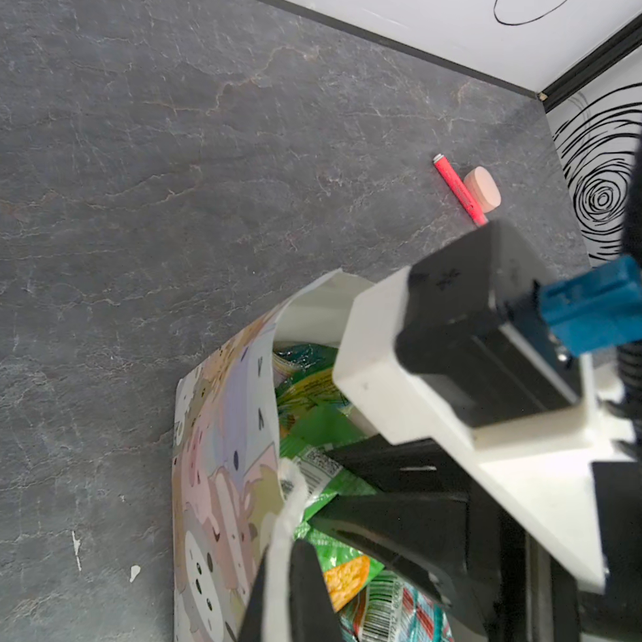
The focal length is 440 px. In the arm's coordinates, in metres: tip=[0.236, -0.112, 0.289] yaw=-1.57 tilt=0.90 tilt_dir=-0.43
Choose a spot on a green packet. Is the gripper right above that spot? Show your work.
Green packet: pixel (349, 567)
Going straight down, the gripper lands at: (116, 494)
Offset right in the image ≈ 0.076 m
Offset up in the image ≈ -0.022 m
Image right, in the arm's axes = (cos(yaw), sin(yaw)) = (cos(-1.57), sin(-1.57)) = (0.001, -1.000)
Image up, in the arm's axes = (-sin(yaw), cos(yaw)) = (1.000, 0.001)
Move = offset right * image right + offset up * image up = 0.076 * (0.001, -1.000) + (-0.022) * (1.000, 0.001) = (-0.022, -0.076) m
Target = tip + move = (0.236, -0.112) + (-0.022, -0.076) = (0.214, -0.188) m
Distance to move = sqrt((-0.022)^2 + (-0.076)^2) = 0.079 m
Lined up (within 0.02 m)? 0.079 >= 0.02, so no
